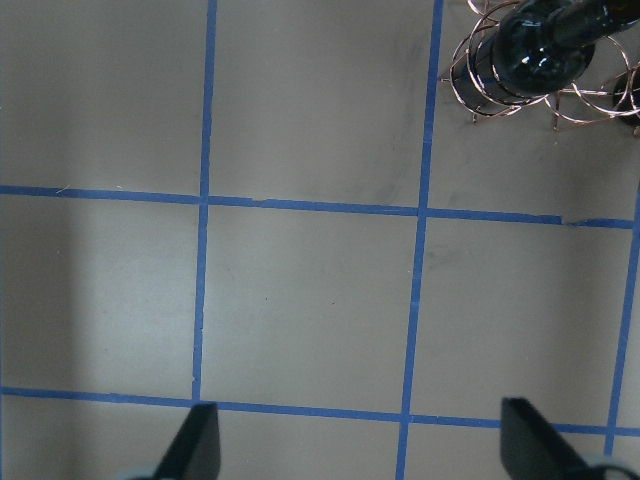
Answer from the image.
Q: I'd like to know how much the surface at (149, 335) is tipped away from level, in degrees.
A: 0°
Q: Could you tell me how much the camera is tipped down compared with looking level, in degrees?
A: 84°
